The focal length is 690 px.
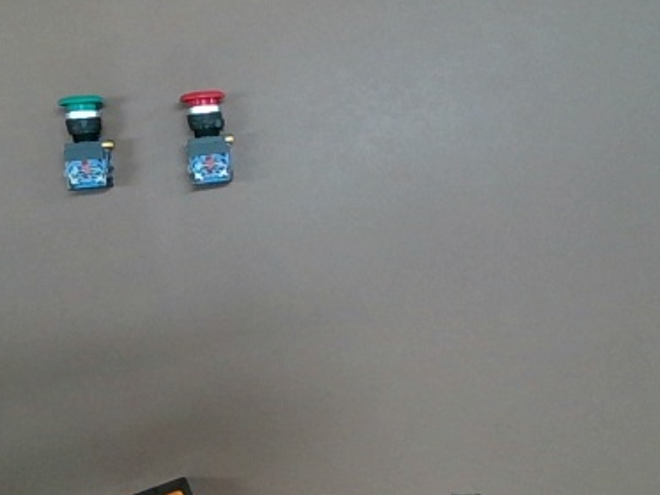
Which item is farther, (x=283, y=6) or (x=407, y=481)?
(x=407, y=481)

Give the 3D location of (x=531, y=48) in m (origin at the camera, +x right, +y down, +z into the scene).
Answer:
(0.177, -0.175, 0.614)

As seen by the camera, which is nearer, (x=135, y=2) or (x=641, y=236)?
(x=135, y=2)

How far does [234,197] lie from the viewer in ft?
1.992

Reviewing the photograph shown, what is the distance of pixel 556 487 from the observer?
0.645 meters

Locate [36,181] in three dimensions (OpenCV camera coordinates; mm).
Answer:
(-261, -59, 595)

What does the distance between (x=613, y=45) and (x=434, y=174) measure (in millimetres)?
194

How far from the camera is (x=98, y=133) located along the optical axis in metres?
0.583

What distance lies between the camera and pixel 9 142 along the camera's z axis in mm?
591

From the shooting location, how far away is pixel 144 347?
61.2 cm

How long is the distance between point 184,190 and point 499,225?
283mm

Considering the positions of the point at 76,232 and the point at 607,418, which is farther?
the point at 607,418

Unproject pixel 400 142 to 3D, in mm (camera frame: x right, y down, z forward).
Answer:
(62, -93, 613)

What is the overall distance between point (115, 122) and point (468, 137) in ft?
1.022

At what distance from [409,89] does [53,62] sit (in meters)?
0.313

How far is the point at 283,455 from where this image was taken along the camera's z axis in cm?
62.7

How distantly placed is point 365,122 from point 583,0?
8.60 inches

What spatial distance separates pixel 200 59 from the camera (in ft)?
1.957

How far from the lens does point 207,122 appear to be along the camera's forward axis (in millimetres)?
578

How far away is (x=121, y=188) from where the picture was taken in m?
0.601

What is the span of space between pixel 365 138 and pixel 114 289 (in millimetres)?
262
